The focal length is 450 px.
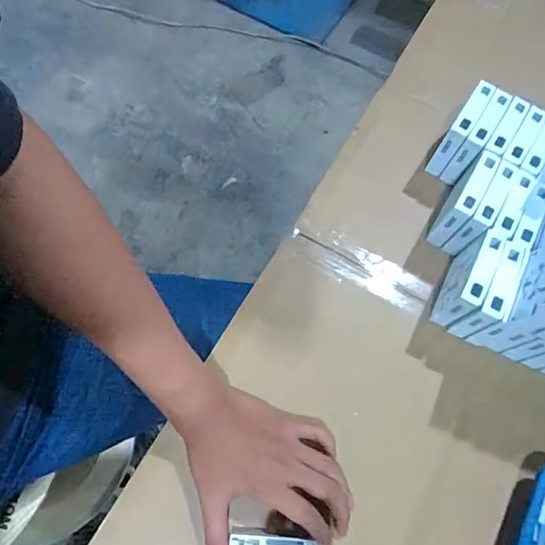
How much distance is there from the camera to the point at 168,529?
0.428 meters

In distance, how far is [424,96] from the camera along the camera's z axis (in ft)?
2.098

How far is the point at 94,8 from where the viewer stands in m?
1.590

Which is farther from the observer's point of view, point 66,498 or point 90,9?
point 90,9

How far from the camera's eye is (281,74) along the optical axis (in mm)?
1575

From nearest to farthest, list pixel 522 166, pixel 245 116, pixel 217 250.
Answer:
1. pixel 522 166
2. pixel 217 250
3. pixel 245 116

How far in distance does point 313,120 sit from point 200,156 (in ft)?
1.348

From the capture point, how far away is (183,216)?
1355mm

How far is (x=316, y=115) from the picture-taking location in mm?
1550

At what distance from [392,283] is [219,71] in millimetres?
1365

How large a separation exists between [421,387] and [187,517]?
275mm

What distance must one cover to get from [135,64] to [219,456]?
1.510 meters

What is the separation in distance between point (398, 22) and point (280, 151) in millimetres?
652

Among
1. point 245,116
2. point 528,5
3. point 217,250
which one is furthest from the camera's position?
point 245,116

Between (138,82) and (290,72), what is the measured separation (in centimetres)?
53.6

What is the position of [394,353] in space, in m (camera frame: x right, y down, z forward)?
(0.136, 0.090, 0.501)

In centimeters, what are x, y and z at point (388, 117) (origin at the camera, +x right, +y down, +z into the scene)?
(16.8, -22.3, 64.9)

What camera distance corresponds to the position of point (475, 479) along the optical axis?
45.4cm

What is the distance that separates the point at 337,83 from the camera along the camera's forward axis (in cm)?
159.7

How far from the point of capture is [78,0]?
1602 millimetres

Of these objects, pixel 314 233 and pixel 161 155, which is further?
pixel 161 155

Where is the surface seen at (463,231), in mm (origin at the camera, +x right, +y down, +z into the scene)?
(214, -46, 505)
